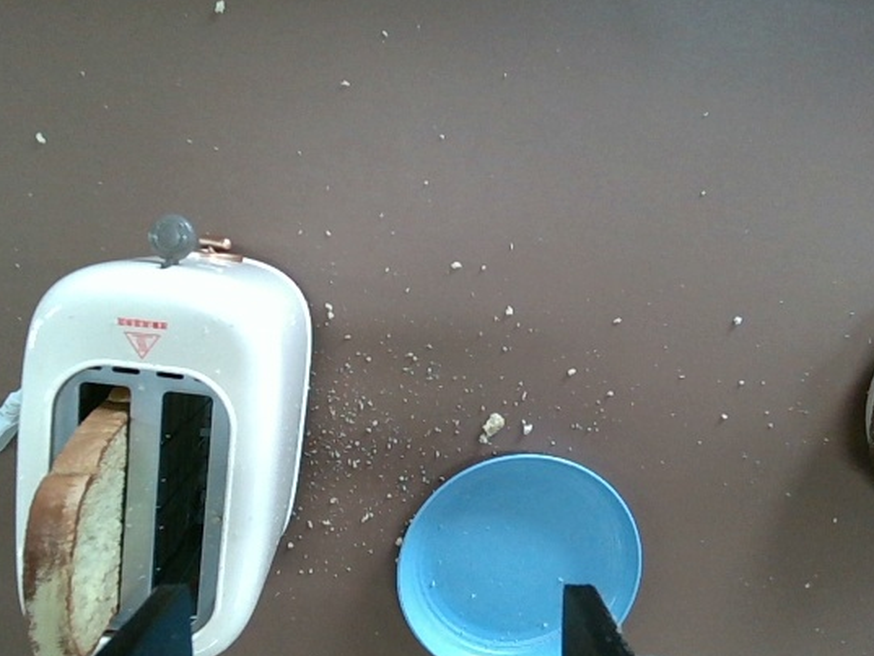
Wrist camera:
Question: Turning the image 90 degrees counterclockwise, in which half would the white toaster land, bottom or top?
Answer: bottom

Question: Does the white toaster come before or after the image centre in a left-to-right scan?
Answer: before

